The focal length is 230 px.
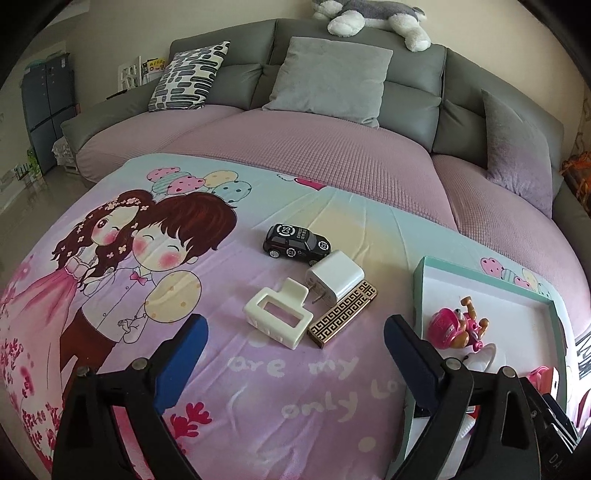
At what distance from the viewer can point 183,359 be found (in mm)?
80

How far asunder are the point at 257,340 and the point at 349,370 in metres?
0.084

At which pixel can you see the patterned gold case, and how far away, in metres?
(342, 314), 0.194 metres

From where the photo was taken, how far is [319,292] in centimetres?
21.5

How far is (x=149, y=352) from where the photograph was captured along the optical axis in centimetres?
16.3

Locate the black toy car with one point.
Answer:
[297,241]

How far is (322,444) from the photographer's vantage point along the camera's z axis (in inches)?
5.05

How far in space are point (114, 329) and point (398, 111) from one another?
3.159 ft

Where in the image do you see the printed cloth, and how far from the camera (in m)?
(229,388), 0.155 m

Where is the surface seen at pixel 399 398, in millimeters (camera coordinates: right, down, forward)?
(90, 125, 152)

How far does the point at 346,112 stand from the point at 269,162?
0.414 metres

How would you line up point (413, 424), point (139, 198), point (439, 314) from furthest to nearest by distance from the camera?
point (139, 198)
point (439, 314)
point (413, 424)

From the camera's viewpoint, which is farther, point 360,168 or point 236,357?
point 360,168

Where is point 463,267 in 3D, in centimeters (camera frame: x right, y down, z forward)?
(19.6, 1.6, 21.1)

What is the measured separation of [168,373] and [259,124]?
0.653 meters

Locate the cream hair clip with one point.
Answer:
(278, 318)

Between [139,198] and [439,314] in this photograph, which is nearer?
[439,314]

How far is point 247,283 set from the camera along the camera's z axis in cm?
22.2

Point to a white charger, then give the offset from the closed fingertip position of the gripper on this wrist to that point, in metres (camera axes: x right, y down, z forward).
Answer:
(334, 278), offset (0.037, -0.013, 0.076)

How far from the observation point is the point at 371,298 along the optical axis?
20.6 centimetres

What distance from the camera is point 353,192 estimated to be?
1.241 ft

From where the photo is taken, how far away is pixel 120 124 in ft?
2.400
